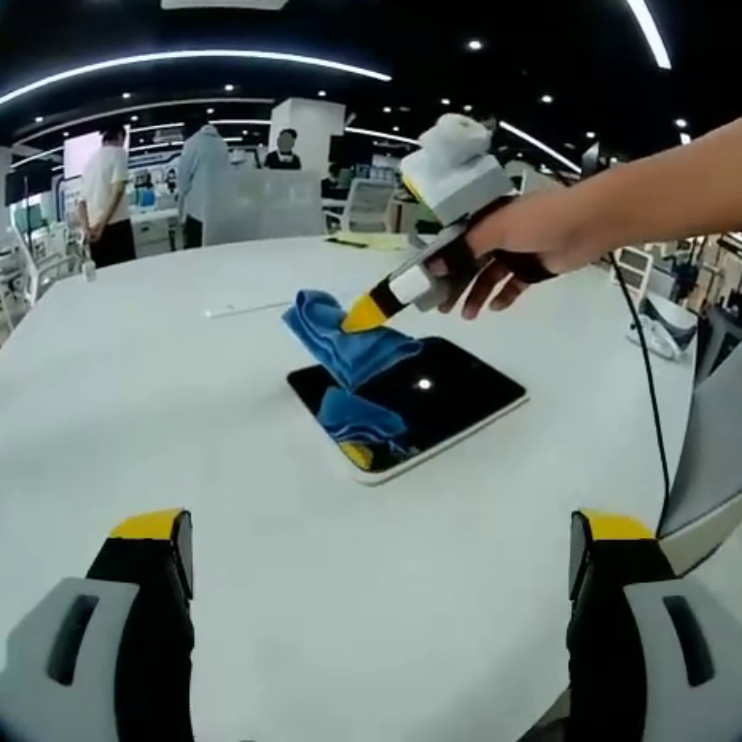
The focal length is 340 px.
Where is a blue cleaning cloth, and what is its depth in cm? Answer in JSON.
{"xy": [354, 359], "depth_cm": 27.9}
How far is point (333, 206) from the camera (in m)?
2.922
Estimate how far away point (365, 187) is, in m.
2.534
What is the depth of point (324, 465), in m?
0.254
